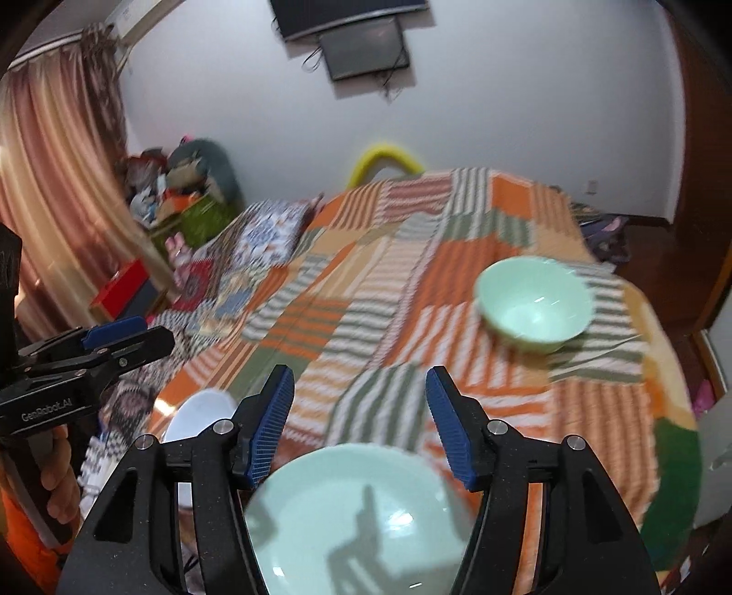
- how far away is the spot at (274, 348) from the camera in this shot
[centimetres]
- About 40.7 cm
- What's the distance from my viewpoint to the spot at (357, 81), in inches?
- About 42.6 in
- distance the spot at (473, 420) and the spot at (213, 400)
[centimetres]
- About 30.4 cm
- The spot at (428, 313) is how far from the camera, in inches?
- About 14.3 in
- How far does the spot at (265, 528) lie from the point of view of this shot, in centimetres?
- About 18.2 cm
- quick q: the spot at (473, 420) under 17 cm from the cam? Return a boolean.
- True
